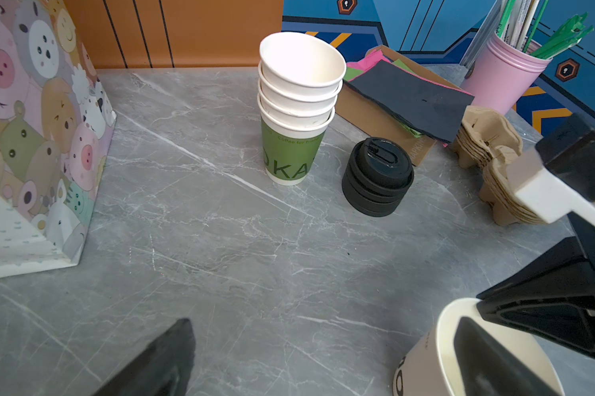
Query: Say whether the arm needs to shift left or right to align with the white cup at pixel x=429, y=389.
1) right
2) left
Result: 1
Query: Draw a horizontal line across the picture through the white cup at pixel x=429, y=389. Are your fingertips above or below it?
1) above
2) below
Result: 1
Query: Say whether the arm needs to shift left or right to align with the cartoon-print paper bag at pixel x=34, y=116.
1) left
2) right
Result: 1
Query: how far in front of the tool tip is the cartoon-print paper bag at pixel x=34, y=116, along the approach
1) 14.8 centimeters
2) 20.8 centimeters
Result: 1
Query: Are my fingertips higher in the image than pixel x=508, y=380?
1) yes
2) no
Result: 1
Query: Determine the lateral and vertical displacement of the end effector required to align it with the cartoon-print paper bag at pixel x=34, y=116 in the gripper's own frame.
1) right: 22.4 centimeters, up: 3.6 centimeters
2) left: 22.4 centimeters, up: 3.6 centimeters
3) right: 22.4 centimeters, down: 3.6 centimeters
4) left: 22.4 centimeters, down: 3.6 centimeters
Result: 2
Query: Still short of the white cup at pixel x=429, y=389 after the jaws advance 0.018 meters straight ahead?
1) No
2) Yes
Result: 2
